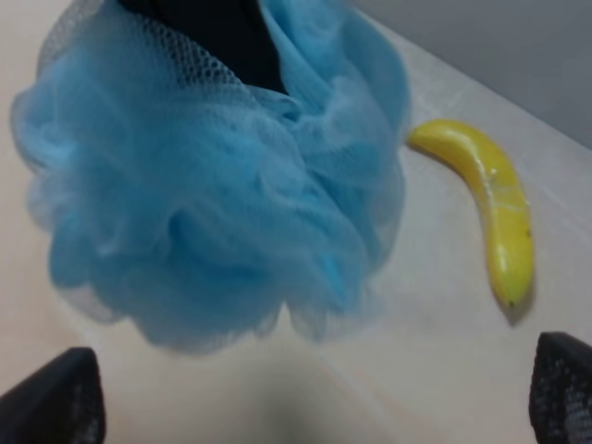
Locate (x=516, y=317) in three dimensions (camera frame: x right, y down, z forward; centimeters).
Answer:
(15.6, 6.5, 39.4)

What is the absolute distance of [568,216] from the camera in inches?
17.74

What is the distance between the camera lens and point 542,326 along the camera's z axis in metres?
0.390

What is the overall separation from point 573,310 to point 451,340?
0.317 ft

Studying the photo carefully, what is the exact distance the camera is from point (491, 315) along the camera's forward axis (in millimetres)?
393

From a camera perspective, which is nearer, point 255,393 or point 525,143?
point 255,393

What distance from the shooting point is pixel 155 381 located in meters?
0.350

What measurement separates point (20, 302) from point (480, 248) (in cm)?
32.8

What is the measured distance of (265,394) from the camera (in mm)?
350

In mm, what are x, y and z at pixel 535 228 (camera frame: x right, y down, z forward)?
(189, 2, 440)

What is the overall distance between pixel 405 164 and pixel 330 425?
0.224 metres

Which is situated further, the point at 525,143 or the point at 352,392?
the point at 525,143

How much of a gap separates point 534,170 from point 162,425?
1.157 ft

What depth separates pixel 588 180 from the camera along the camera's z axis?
0.474 m

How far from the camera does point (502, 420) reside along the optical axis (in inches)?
13.83

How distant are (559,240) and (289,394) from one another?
0.804ft

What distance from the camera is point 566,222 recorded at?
447 millimetres

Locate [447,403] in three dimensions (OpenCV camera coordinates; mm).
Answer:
(97, 112, 354)

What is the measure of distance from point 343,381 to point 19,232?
25.4cm

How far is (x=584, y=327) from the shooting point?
394mm
